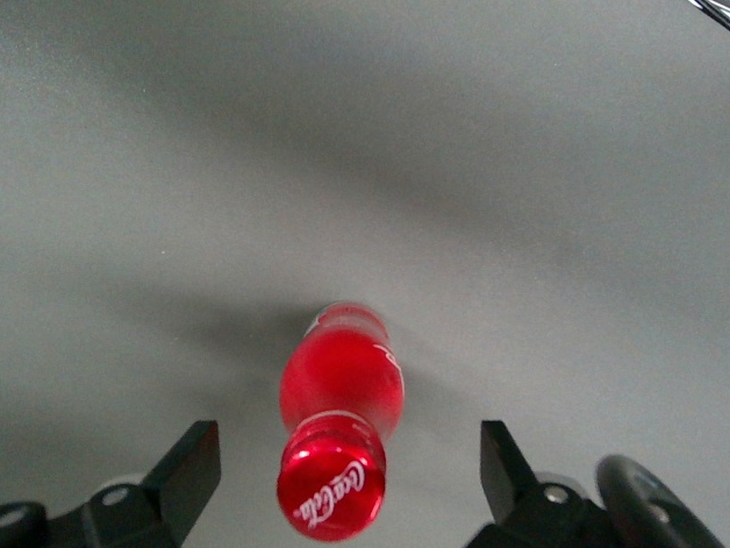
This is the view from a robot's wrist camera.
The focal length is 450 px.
Based on this photo, what's the distance between pixel (628, 191) and pixel (80, 446) (mm)?
Answer: About 392 mm.
What's the camera depth reading for pixel (607, 510) (mm)?
Answer: About 98 mm.
What's the depth to pixel (123, 55) (mm)?
Answer: About 274 mm.
I'm checking: pixel (76, 354) further than 440 mm from the camera?
Answer: No.
Which is closest to the camera between pixel (551, 38) and pixel (524, 496)?
Answer: Pixel (524, 496).
What depth does the camera see pixel (628, 191) at (mm)?
Answer: About 296 mm.
